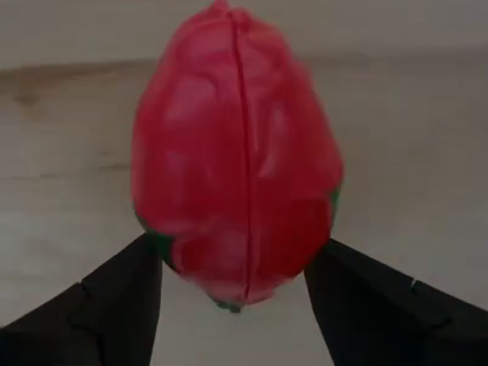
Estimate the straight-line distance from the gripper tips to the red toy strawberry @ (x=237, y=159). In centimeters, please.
~4.1 cm
